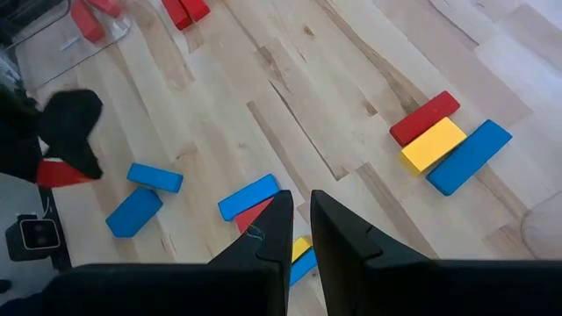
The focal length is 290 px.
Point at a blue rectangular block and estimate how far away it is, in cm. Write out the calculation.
Position in the image: (262, 189)
Edge pixels: (221, 213), (275, 182)
Size in the image = √((275 - 221)² + (213 - 182)²) = 62 px
Physical size ≈ 7.5 cm
Depth = focal length × physical size / size in the image = 290 × 7.5 / 62 = 35.1 cm
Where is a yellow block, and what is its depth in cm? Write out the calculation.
Position in the image: (443, 136)
Edge pixels: (406, 164), (457, 126)
Size in the image = √((457 - 406)² + (164 - 126)²) = 64 px
Physical size ≈ 6.4 cm
Depth = focal length × physical size / size in the image = 290 × 6.4 / 64 = 29.0 cm
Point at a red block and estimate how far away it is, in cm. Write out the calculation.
Position in the image: (442, 105)
Edge pixels: (395, 138), (453, 98)
Size in the image = √((453 - 395)² + (138 - 98)²) = 70 px
Physical size ≈ 7.8 cm
Depth = focal length × physical size / size in the image = 290 × 7.8 / 70 = 32.3 cm
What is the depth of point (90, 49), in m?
0.48
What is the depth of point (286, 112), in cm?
37.4
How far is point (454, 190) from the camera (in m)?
0.30
